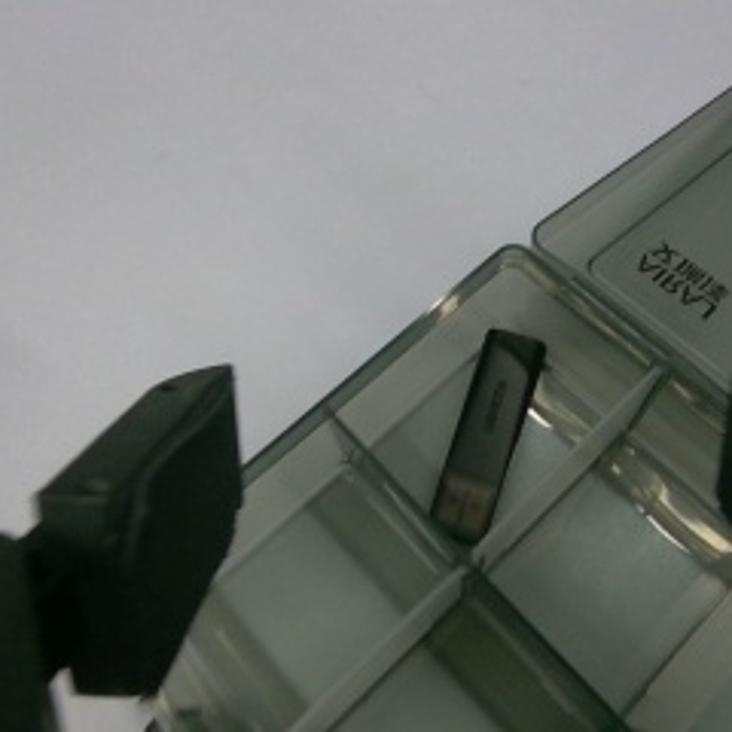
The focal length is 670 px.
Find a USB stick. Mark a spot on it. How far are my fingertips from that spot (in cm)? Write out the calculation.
Where the fingertips would meet: pixel (475, 403), depth: about 11.2 cm
USB stick: pixel (486, 431), depth: about 18.5 cm
Ahead = object depth - fingertip depth = 18.5 - 11.2 = 7.3 cm
Right of the fingertips: about 0.9 cm
Down from the fingertips: about 1.2 cm
Total distance = sqrt(ahead^2 + right^2 + down^2) = sqrt(7.3^2 + 0.9^2 + 1.2^2) = 7.5 cm
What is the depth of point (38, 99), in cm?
26.2
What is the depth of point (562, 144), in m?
0.24
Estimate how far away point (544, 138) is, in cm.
23.9
